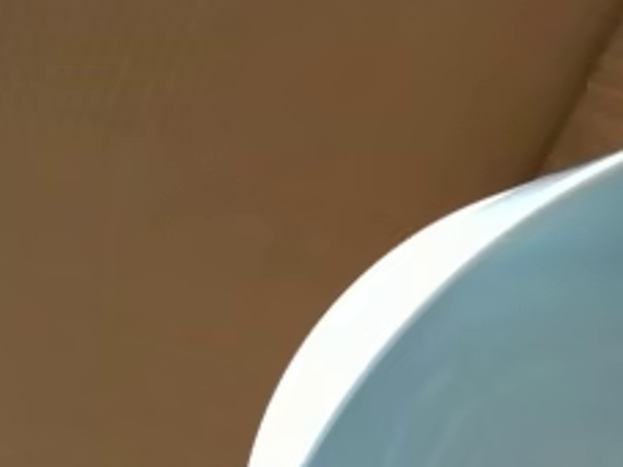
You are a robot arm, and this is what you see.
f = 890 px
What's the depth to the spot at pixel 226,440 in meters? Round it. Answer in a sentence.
Its depth is about 0.53 m.
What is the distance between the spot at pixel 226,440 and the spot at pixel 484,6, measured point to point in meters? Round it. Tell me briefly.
approx 0.28 m
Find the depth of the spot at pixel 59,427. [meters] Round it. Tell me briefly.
Somewhere near 0.50 m.
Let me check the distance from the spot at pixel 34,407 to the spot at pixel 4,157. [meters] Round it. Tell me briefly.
Approximately 0.15 m.
